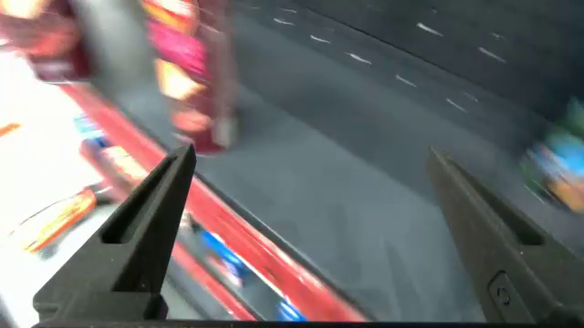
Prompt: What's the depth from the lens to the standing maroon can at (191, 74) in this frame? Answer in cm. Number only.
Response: 25.3

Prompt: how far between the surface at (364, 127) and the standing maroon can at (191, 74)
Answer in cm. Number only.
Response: 24.4

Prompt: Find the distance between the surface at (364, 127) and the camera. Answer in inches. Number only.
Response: 16.1

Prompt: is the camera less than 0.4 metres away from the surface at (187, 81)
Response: Yes

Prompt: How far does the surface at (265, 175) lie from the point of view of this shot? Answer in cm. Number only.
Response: 33.8

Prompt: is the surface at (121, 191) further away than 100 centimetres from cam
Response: No

